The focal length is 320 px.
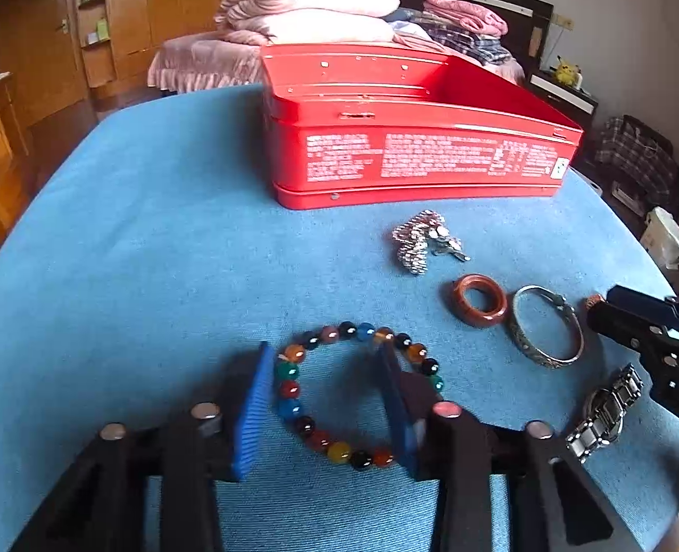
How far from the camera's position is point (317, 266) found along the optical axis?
159mm

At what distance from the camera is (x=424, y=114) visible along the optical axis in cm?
15.5

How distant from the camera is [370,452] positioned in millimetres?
102

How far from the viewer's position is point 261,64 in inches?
8.60

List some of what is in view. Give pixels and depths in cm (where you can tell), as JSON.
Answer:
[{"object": "metal watch", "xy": [603, 417]}, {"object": "silver bangle", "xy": [546, 330]}, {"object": "open red tin box", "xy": [418, 143], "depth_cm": 17.0}, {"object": "multicoloured bead bracelet", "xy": [350, 402]}, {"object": "red-brown ring", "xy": [478, 300]}]

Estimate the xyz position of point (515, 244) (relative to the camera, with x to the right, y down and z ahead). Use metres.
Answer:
(0.113, -0.020, 0.183)

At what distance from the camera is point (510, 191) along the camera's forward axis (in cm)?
21.6

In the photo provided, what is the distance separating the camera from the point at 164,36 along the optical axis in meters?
2.09

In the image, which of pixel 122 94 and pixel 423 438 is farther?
pixel 122 94

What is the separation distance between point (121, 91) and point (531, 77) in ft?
11.46

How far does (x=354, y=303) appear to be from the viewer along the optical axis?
146 millimetres

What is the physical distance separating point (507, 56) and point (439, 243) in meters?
1.91

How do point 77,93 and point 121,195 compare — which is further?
point 77,93

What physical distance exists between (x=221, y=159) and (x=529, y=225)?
0.778 ft

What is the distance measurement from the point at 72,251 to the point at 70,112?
11.679ft

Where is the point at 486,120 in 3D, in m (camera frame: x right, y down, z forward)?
(0.091, -0.094, 0.164)

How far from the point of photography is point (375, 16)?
1039mm

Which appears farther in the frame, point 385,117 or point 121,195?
point 121,195
